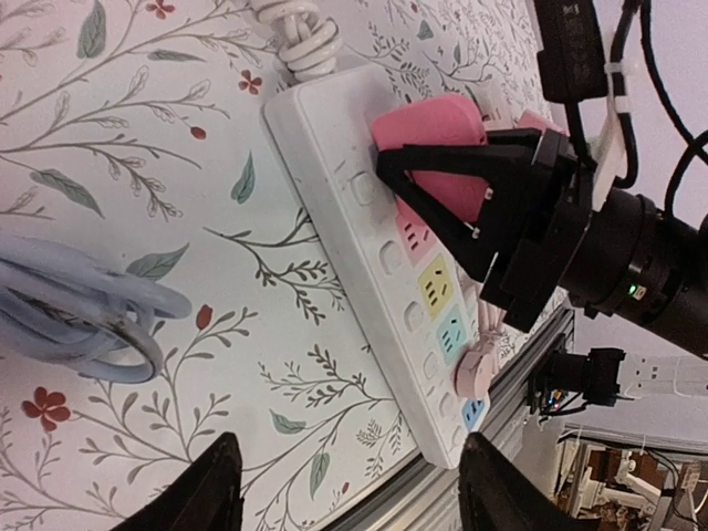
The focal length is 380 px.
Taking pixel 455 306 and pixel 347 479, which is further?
pixel 455 306

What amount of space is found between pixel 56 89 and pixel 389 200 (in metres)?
0.176

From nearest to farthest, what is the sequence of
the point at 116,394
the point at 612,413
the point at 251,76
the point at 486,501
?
the point at 486,501 < the point at 116,394 < the point at 251,76 < the point at 612,413

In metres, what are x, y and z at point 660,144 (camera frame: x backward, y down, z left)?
(-0.518, -0.217, -0.582)

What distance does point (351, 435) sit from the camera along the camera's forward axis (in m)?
0.228

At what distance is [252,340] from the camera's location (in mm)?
179

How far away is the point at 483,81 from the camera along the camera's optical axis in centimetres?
38.3

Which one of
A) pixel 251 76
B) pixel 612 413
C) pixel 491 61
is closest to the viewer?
pixel 251 76

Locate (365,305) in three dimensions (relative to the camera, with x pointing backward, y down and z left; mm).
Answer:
(-214, 26, -8)

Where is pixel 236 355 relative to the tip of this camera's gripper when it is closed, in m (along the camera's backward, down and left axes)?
(-0.080, -0.007, 0.056)

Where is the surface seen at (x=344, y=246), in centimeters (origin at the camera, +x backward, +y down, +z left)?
(-19.8, -0.7, 0.3)

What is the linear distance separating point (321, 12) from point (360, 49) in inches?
1.53

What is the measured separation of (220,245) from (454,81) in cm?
28.2

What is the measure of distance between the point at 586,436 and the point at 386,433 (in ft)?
2.361

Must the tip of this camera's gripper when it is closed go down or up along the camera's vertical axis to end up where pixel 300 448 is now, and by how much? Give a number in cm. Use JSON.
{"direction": "down", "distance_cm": 5.6}

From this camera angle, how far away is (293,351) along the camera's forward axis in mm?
197

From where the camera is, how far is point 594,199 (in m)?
0.125

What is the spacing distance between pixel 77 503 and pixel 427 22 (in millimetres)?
425

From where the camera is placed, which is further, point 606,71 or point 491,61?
point 491,61

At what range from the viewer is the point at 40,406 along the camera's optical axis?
0.105 meters

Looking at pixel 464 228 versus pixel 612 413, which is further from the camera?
pixel 612 413

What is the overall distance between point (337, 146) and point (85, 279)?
13.1 cm

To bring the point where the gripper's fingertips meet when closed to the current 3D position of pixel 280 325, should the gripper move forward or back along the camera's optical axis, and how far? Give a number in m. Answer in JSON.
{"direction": "forward", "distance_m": 0.099}

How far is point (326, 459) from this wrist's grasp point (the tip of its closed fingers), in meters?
0.141

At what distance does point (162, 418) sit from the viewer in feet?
0.471

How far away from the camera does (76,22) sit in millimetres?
110

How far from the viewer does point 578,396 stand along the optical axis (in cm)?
49.5
